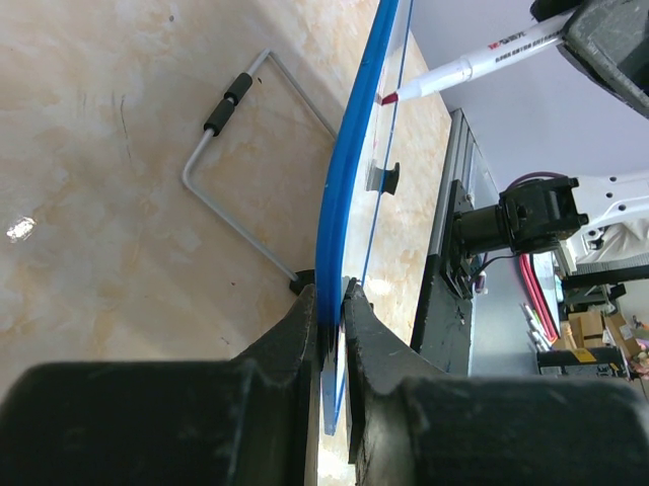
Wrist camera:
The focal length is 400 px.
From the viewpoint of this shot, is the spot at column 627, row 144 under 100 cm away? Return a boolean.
True
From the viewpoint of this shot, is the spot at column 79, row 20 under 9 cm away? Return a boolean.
False
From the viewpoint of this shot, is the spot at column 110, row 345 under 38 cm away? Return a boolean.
True
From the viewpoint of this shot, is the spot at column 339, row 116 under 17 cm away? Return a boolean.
False
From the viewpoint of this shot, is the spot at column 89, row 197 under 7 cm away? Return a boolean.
False
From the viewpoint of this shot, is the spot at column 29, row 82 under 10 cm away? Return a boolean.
False
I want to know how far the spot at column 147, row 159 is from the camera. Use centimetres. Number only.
20.5
